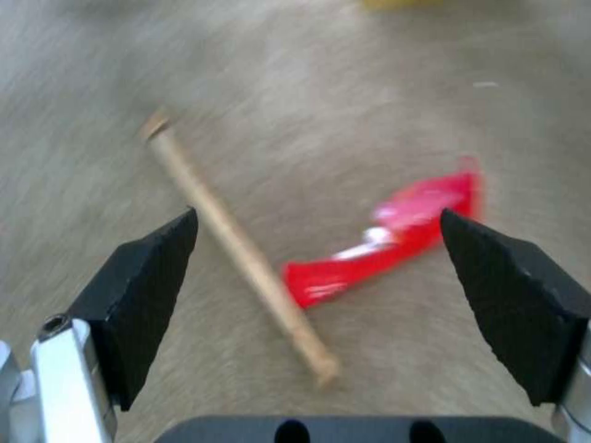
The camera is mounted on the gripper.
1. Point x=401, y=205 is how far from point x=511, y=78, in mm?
301
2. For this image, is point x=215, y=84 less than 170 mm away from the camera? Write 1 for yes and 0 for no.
0
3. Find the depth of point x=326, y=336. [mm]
276
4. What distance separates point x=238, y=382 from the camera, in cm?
25.4
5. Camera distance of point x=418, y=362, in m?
0.279
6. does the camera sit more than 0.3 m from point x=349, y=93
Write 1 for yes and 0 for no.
1
